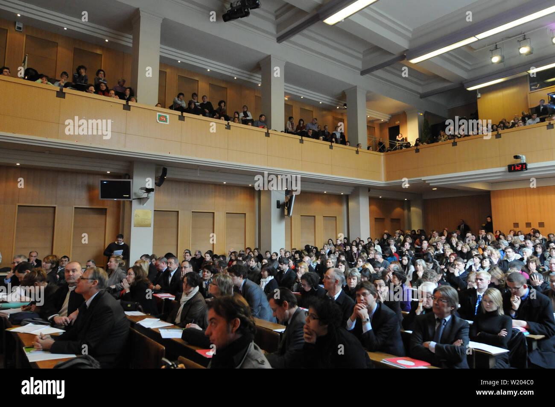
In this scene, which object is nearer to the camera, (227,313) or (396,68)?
(227,313)

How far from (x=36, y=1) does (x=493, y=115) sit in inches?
678

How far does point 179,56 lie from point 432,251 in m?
9.96

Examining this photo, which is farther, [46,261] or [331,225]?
[331,225]

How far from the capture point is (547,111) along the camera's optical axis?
11938 millimetres

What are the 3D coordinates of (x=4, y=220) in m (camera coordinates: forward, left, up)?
(8.62, 6.64, -0.41)

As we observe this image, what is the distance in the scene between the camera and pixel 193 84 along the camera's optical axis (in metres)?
13.0

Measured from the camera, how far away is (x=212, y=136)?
396 inches

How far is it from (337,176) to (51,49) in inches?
384

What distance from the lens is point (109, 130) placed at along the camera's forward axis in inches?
331

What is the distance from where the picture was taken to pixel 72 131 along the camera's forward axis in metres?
7.92

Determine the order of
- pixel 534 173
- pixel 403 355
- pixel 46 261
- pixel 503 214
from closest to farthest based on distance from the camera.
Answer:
pixel 403 355 → pixel 46 261 → pixel 534 173 → pixel 503 214

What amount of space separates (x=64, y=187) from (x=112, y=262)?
4462mm

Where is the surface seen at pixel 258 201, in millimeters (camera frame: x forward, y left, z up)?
(13102, 719, 79)

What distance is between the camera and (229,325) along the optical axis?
84.6 inches

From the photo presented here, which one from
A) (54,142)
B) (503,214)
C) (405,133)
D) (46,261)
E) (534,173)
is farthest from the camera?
(405,133)

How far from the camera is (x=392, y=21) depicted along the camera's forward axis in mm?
12102

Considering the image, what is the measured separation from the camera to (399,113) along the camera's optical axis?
17906mm

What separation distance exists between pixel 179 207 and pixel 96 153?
3.34 meters

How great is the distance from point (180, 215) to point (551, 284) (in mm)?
9596

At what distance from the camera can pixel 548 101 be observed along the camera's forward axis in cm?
1380

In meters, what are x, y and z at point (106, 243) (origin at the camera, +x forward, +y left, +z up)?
(10.02, 4.86, -1.12)

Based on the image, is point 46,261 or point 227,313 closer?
point 227,313
